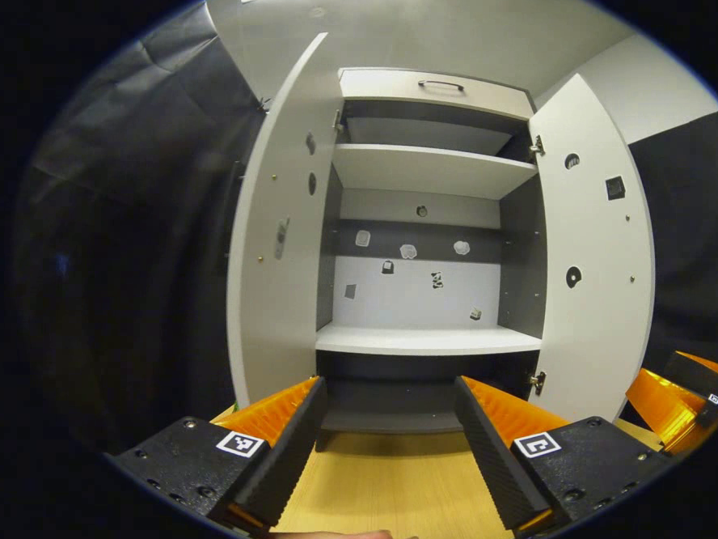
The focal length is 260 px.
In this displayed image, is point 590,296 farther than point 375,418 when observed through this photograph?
No

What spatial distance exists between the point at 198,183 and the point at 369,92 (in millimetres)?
562

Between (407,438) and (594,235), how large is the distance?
0.695m

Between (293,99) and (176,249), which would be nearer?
(293,99)

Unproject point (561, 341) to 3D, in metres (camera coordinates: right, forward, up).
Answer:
(0.353, 0.338, -0.148)

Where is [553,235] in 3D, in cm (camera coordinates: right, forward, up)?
(36.5, 38.5, 7.5)

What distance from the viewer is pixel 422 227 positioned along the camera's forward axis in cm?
68.6

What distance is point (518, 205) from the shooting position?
0.544 metres

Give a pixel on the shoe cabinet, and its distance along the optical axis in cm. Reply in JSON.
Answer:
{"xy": [428, 341], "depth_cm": 48.4}

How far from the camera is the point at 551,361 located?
14.00 inches

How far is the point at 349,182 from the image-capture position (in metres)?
0.651

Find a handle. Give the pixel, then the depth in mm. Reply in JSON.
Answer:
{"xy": [441, 85], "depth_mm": 436}

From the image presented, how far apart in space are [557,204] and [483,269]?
1.103 ft

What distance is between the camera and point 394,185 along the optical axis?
0.655m

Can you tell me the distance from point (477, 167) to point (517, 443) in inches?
22.29

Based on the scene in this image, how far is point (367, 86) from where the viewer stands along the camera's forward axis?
17.95 inches

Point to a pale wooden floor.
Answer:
(392, 483)

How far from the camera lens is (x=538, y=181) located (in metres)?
0.428

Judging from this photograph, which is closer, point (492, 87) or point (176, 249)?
point (492, 87)

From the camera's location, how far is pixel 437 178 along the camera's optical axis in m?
0.572
